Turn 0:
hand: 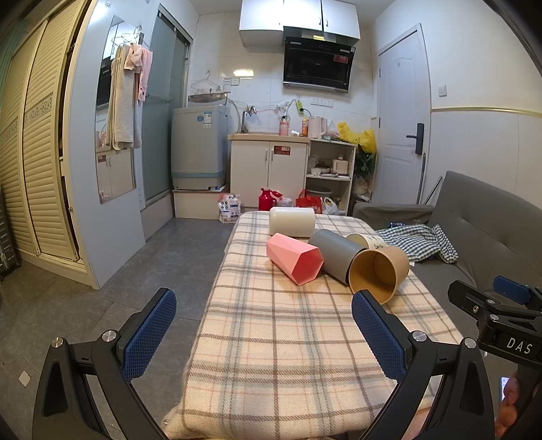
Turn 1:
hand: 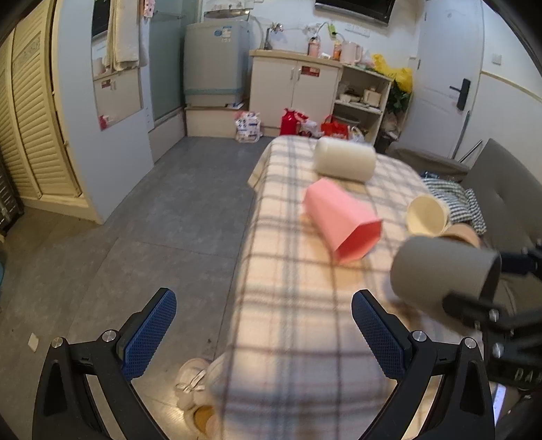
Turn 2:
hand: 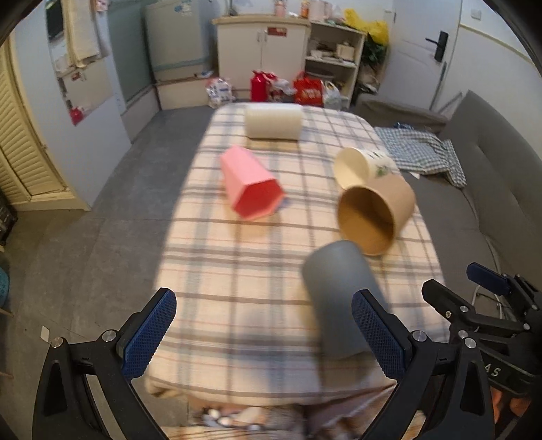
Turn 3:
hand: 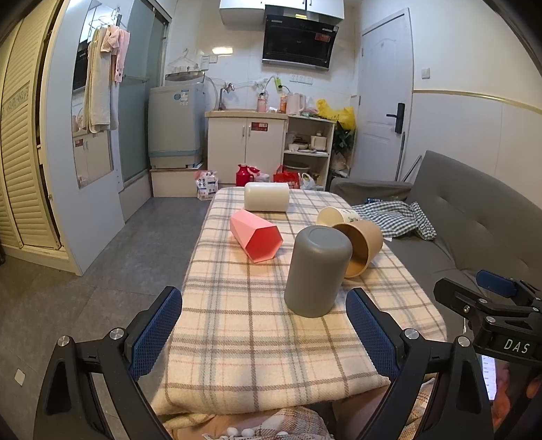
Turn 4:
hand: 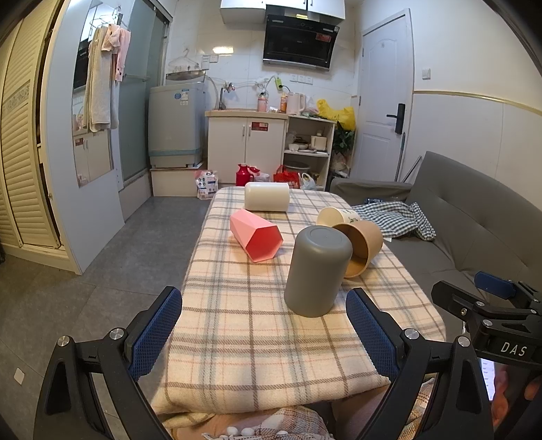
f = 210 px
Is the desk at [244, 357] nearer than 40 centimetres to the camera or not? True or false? True
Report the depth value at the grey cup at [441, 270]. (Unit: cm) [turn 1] Approx. 12.3 centimetres
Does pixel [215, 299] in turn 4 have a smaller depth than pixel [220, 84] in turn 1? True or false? True
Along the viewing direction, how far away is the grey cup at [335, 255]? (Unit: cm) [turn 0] Approx. 34.4 centimetres
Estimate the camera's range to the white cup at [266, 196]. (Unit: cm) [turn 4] Approx. 48.9 centimetres
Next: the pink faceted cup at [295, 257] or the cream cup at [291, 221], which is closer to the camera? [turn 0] The pink faceted cup
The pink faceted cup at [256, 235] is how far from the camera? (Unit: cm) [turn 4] Approx. 32.1 centimetres
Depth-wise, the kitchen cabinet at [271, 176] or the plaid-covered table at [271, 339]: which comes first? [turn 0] The plaid-covered table
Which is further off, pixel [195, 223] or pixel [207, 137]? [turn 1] Pixel [207, 137]
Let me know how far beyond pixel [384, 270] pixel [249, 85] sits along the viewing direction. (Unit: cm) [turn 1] Approx. 143.1 centimetres
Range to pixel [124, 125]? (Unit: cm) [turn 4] Approx. 124.8 centimetres
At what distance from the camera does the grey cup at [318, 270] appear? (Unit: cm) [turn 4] Approx. 22.1 centimetres
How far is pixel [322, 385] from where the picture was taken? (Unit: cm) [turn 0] Approx. 16.9 centimetres
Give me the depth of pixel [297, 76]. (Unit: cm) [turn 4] Approx. 193.7 centimetres
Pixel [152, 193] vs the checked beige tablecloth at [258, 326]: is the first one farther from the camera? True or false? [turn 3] True
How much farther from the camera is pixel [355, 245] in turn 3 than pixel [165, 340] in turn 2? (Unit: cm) 20.2 centimetres
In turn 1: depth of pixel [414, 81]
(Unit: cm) Approx. 138.8 centimetres
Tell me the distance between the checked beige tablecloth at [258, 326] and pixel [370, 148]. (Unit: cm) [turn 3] Approx. 199.1 centimetres
